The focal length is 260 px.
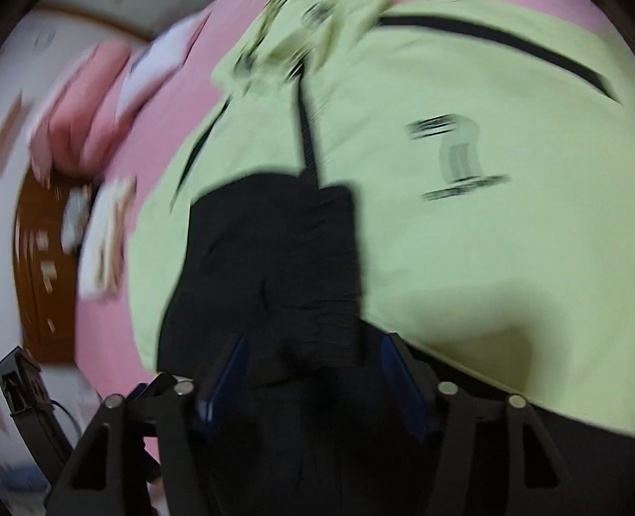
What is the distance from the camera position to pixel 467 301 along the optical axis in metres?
0.10

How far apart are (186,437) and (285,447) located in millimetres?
125

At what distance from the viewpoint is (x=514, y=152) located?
96 mm

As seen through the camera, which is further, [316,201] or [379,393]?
[316,201]

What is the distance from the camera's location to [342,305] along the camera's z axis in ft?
0.46

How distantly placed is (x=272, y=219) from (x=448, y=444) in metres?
0.16

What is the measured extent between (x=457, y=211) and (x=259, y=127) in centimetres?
17.3

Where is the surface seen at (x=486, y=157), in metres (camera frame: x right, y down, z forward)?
(0.088, -0.054, 0.106)

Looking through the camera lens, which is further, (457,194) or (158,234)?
(158,234)

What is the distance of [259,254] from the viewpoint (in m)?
0.17

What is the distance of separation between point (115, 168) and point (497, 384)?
1.07 m

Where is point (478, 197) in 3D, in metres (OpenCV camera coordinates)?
(0.080, -0.031, 0.108)

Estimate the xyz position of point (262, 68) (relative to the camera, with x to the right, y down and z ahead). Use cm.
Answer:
(-5.9, -20.9, 22.2)

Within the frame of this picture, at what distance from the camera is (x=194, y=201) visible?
0.23m

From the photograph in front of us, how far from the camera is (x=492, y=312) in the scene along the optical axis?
9.7 cm

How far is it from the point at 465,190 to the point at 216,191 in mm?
196

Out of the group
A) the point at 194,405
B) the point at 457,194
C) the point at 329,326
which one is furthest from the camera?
the point at 329,326

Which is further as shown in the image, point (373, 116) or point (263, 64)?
point (263, 64)

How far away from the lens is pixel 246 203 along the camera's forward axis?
189 mm

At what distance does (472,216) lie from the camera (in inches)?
4.28

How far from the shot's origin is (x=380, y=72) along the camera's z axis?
14.5cm

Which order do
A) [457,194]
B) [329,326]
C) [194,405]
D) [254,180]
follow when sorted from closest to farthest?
1. [194,405]
2. [457,194]
3. [329,326]
4. [254,180]

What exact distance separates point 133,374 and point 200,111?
1.542ft
